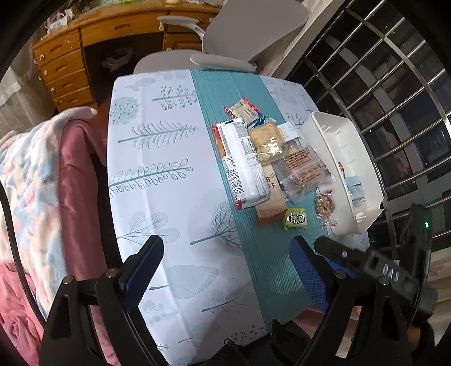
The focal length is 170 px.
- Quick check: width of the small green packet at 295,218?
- About 1.6 in
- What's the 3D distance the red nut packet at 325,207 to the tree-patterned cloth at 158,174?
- About 14.3 in
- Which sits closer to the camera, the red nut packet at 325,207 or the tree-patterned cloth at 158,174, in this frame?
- The tree-patterned cloth
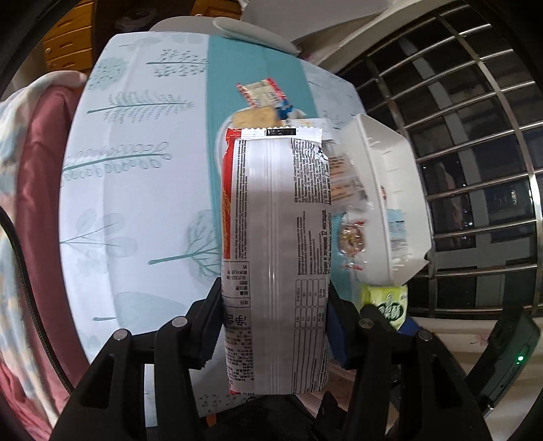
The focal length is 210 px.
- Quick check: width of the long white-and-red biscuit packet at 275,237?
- About 2.1 in
